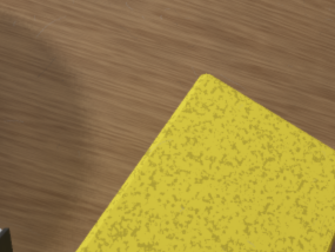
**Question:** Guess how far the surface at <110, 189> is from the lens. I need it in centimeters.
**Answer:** 15.6 cm

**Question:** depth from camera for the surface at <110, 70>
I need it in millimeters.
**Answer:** 182 mm

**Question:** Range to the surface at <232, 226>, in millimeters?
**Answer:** 115 mm

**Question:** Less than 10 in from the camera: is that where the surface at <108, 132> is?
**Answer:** yes

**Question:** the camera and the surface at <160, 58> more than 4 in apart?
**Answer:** yes

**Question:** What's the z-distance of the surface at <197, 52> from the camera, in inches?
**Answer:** 7.6 in

